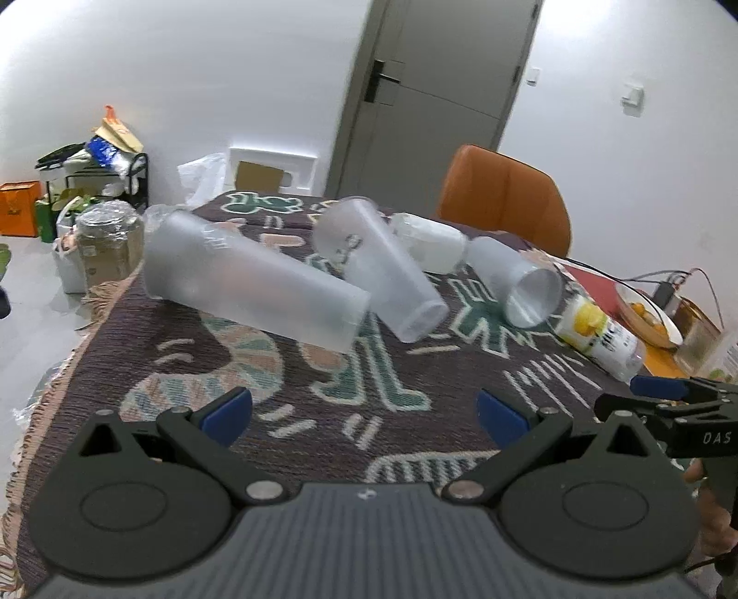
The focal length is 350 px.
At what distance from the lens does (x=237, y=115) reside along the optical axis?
138.8 cm

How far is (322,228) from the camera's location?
1.134 ft

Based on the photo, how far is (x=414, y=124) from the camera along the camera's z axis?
1.54m

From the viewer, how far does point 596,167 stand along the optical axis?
3.312 ft

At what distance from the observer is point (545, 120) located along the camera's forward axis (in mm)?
1268

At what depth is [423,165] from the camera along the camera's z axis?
1682 mm

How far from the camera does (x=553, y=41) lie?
1.11 m

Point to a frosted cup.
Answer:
(249, 286)

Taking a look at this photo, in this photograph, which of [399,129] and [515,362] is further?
[399,129]

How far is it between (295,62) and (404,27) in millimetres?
549

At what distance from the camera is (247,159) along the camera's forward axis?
150.9cm

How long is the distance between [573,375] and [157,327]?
0.42 meters

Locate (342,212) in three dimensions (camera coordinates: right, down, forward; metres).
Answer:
(-0.024, -0.096, 0.337)

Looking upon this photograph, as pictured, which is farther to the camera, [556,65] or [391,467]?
[556,65]

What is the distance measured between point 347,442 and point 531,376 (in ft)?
0.69

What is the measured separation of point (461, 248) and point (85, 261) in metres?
1.26

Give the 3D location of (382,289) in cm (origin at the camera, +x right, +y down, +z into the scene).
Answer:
(1.5, -1.7, 30.7)
